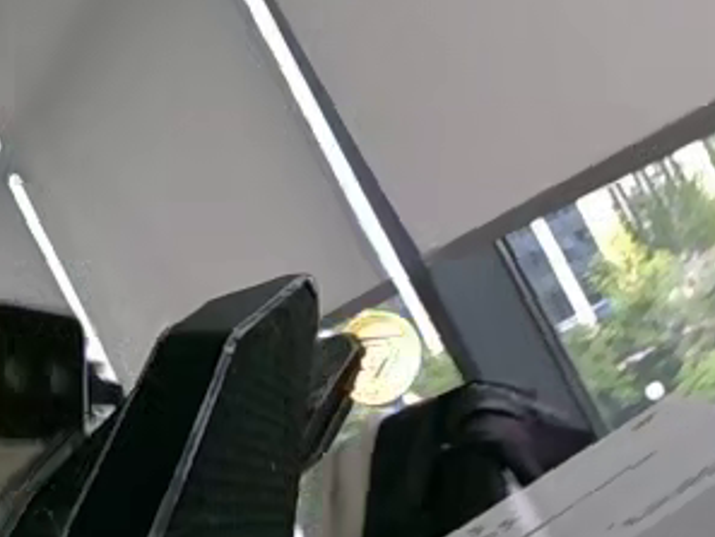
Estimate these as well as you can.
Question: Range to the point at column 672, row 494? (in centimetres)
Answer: 28cm

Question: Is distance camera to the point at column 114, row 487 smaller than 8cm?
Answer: Yes

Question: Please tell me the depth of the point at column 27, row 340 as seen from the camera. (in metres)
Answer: 0.29m

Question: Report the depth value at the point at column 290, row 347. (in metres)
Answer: 0.09m

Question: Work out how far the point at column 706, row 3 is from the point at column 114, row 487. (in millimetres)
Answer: 795mm

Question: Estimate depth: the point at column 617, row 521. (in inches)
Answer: 11in

